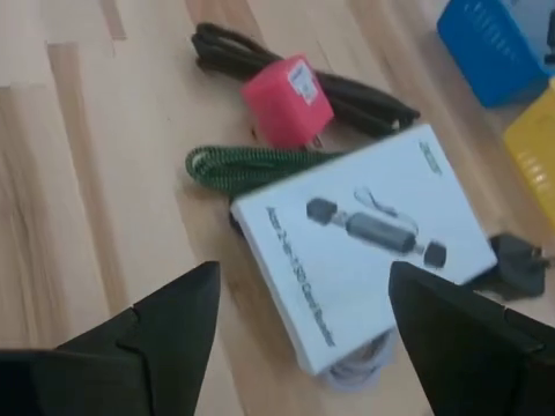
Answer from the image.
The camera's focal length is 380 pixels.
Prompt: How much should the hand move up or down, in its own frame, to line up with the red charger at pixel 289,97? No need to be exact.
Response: For the arm to point straight at the red charger at pixel 289,97, its up/down shift in the end effector's frame is 0.04m up.

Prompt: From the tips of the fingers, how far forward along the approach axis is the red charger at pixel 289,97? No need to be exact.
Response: In the pointing direction, the distance still to close between the jaws and the red charger at pixel 289,97 is 0.11m.

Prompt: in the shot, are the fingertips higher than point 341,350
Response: Yep.

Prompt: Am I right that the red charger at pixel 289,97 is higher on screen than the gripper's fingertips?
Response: Yep.

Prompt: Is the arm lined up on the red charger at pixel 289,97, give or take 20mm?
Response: Nope.

